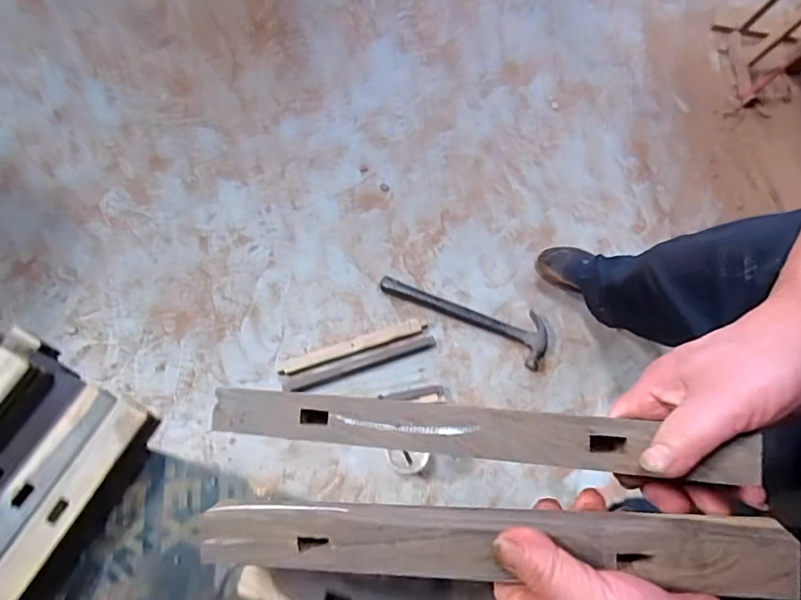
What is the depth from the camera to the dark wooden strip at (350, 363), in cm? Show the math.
Edge pixels: (281, 388), (435, 340)
Actual size across the view ≈ 36.0 cm
Apparent size = √((435 − 281)² + (388 − 340)²) = 161 px
Focal length ≈ 530 px
Depth = focal length × actual size ÷ apparent size = 530 × 36.0 ÷ 161 = 118.5 cm
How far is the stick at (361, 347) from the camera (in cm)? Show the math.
Edge pixels: (278, 372), (426, 323)
Actual size across the view ≈ 35.9 cm
Apparent size = √((426 − 278)² + (372 − 323)²) = 156 px
Depth = focal length × actual size ÷ apparent size = 530 × 35.9 ÷ 156 = 122.0 cm
